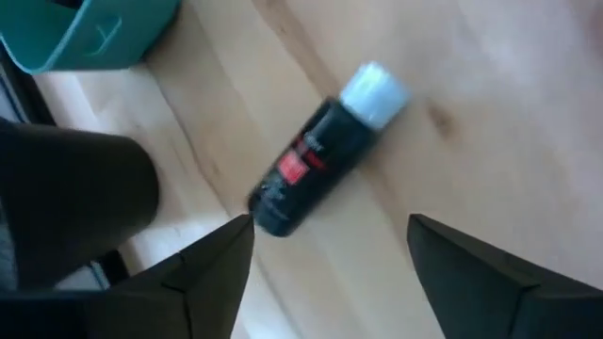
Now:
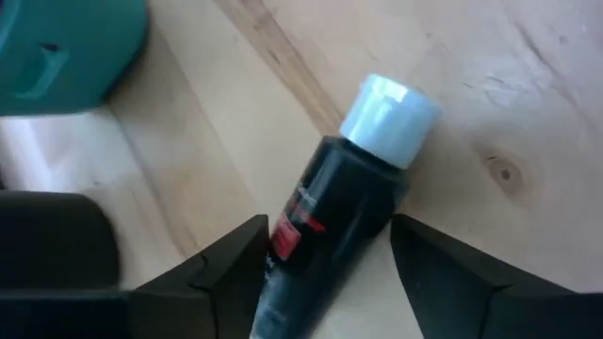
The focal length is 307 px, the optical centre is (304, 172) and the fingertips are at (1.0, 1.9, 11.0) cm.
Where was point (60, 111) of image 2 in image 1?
[112, 68]
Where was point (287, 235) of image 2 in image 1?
[297, 168]
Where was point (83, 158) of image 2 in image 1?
[125, 106]
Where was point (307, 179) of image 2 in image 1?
[310, 126]
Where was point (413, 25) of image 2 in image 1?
[388, 15]
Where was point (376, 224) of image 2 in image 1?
[354, 162]
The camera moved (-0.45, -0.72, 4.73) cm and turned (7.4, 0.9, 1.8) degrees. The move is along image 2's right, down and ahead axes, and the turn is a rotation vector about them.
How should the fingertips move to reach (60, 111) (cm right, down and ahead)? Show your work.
Match in image 1: (112, 68)
Lens distortion: small
Without the rotation = (112, 68) rotated by (-7.4, -0.9, -1.8) degrees = (109, 116)
Shift in x = 109 - 60 = 49 px
Pixels from centre = 109 - 304 = -195 px
Depth = (focal length * move right - pixels from centre * move ahead) / shift = (307 * (-0.45) - (-195) * 4.73) / 49 = (-138.15 - (-922.35)) / 49 = 784.2 / 49 = 16.0 cm
Right of the camera: about -12.9 cm
Down from the camera: about -3.2 cm
Offset = (right, down, depth) - fingertips = (-12.9, -3.2, 16.0) - (1.0, 1.9, 11.0) = (-13.9, -5.1, 5.0) cm
Between the fingers? no
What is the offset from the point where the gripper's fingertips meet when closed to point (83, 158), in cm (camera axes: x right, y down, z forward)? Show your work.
Match in image 1: (125, 106)
Lens distortion: small
Without the rotation = (125, 106) rotated by (-7.4, -0.9, -1.8) degrees = (120, 152)
Shift in x = 120 - 83 = 37 px
Pixels from centre = 120 - 304 = -184 px
Depth = (focal length * move right - pixels from centre * move ahead) / shift = (307 * (-0.45) - (-184) * 4.73) / 37 = (-138.15 - (-870.32)) / 37 = 732.17 / 37 = 19.8 cm
Right of the camera: about -14.5 cm
Down from the camera: about -0.9 cm
Offset = (right, down, depth) - fingertips = (-14.5, -0.9, 19.8) - (1.0, 1.9, 11.0) = (-15.5, -2.8, 8.8) cm
Between the fingers? no
